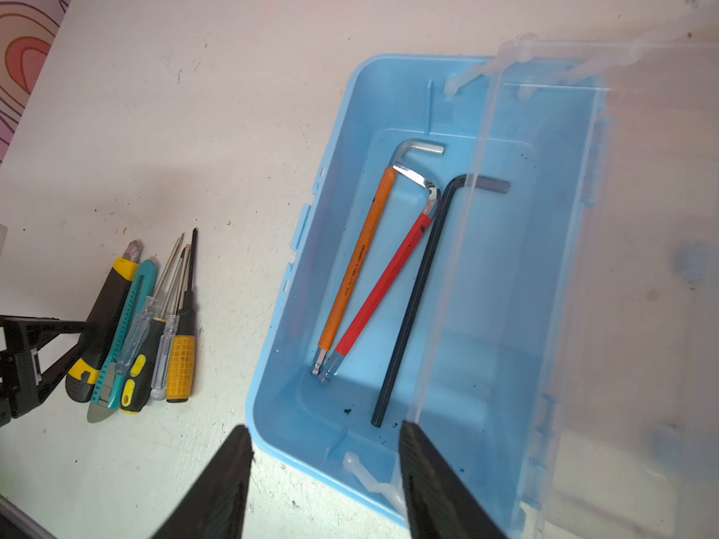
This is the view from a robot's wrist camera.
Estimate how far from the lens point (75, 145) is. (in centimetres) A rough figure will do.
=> 38 centimetres
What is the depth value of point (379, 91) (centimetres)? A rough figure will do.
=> 25 centimetres
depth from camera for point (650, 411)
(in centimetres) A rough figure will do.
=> 22 centimetres
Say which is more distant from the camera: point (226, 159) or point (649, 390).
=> point (226, 159)
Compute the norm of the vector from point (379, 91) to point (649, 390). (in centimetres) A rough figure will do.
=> 27 centimetres
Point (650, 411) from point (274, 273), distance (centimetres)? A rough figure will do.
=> 28 centimetres
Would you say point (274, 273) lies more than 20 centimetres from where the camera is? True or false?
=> true
